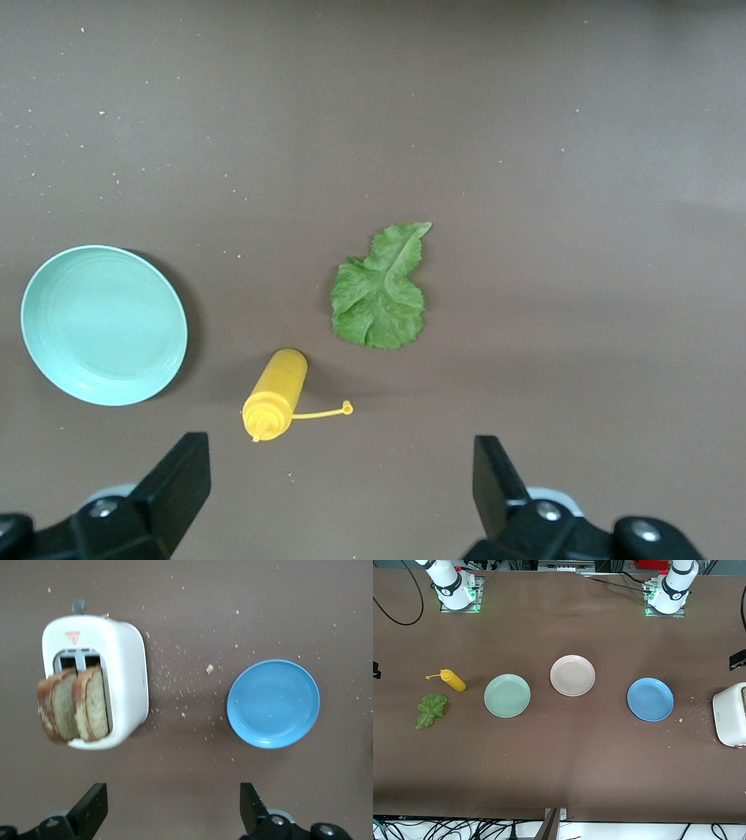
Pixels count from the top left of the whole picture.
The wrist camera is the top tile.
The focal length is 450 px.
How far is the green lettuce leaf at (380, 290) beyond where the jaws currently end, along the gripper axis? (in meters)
0.380
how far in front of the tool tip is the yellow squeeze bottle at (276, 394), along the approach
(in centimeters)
26.3
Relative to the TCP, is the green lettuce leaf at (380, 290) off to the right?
yes
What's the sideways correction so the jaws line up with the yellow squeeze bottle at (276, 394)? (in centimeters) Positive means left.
8.2
